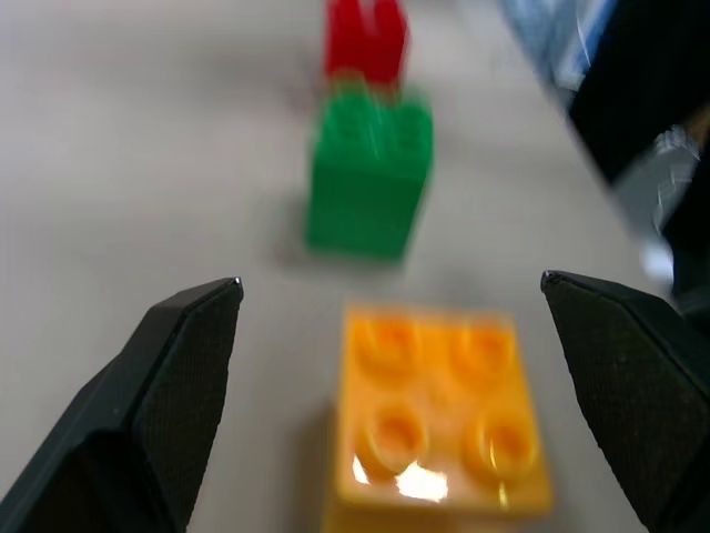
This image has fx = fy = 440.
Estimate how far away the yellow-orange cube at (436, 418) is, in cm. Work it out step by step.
Actual size: about 3.4 cm
Endpoints: (337, 418), (536, 418)
Size in pixels = 536 - 337 = 199 px
Depth = focal length * actual size / size in pixels = 440 * 3.4 / 199 = 7.5 cm
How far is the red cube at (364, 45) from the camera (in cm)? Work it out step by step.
Actual size: about 3.1 cm
Endpoints: (327, 44), (408, 47)
Size in pixels = sqrt((408 - 327)^2 + (47 - 44)^2) = 81 px
Depth = focal length * actual size / size in pixels = 440 * 3.1 / 81 = 16.8 cm
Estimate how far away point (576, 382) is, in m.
0.09
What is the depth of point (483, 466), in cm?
7.1
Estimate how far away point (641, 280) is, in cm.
15.1
